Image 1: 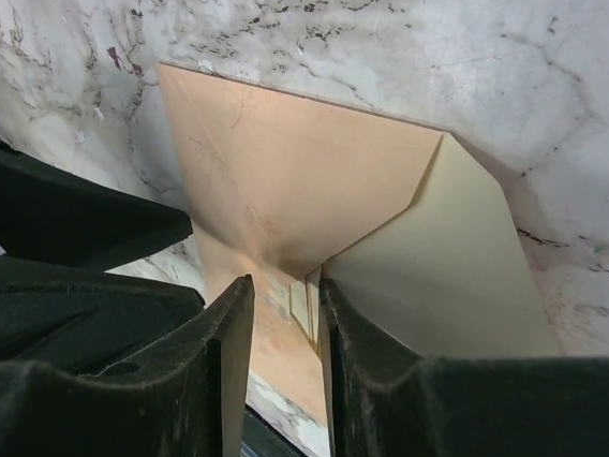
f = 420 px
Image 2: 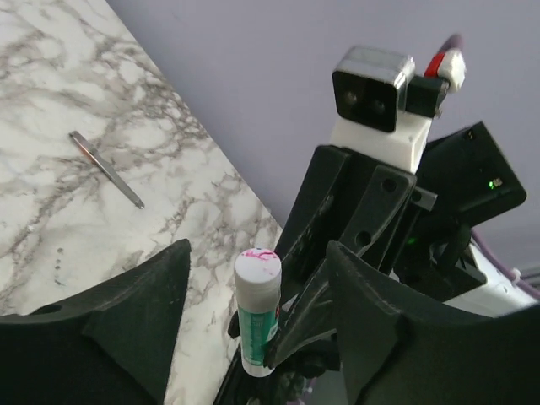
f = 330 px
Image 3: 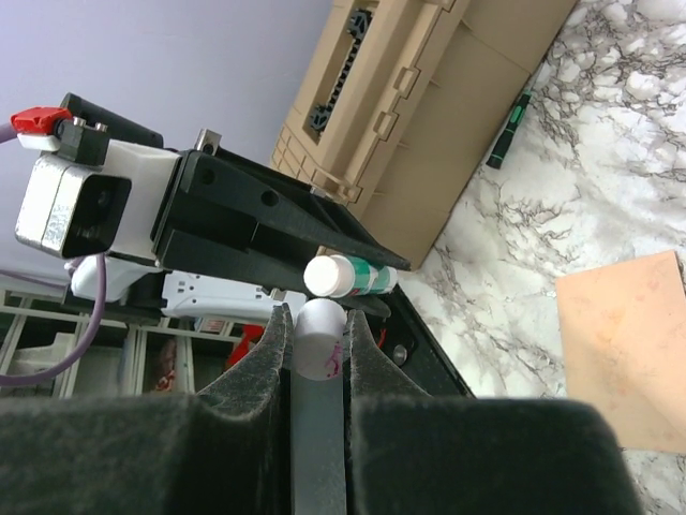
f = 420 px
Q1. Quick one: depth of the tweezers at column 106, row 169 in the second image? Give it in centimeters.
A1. Around 44.5 cm.

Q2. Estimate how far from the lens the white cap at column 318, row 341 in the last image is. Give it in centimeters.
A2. Around 12.4 cm.

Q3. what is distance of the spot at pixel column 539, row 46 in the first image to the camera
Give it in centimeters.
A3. Around 7.5 cm.

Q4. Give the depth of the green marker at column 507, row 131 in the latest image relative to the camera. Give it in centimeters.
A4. Around 53.3 cm.

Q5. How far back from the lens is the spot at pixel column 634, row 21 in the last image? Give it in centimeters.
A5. Around 42.8 cm.

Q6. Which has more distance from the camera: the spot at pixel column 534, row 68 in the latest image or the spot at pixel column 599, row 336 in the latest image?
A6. The spot at pixel column 534, row 68 in the latest image.

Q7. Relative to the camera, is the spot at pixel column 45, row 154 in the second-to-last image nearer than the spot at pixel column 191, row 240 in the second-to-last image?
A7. Yes.

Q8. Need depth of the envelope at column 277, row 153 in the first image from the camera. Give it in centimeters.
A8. Around 13.5 cm.

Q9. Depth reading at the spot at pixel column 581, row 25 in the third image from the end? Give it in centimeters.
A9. Around 7.0 cm.

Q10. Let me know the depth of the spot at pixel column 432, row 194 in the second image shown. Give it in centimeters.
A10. Around 19.0 cm.

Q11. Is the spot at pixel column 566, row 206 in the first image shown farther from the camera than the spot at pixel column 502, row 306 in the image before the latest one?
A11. No.

